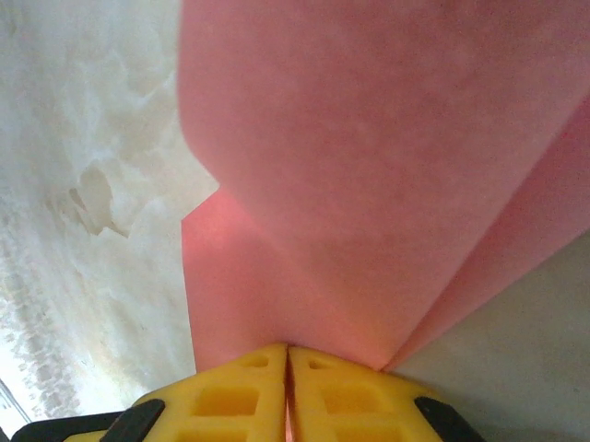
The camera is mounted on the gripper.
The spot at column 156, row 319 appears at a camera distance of 13.8 cm.
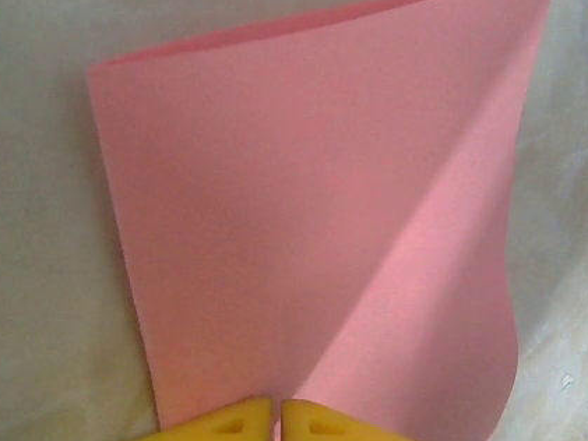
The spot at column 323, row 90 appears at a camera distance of 8.0 cm.
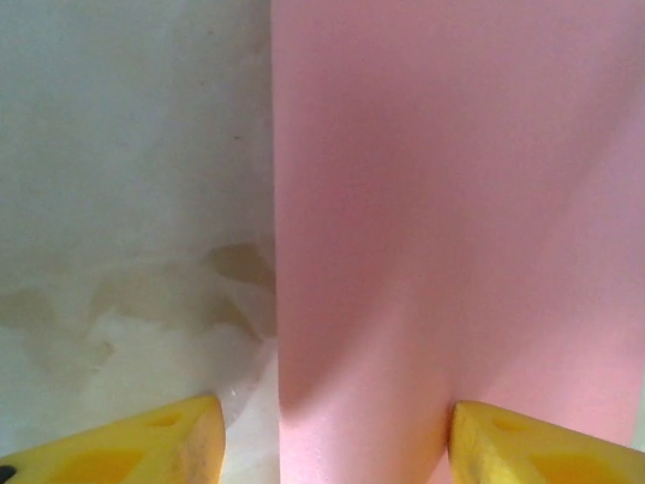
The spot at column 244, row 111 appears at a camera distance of 8.0 cm.
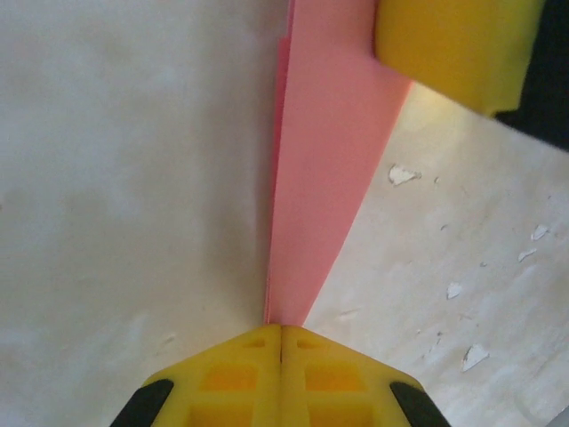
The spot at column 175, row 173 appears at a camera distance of 7.1 cm.
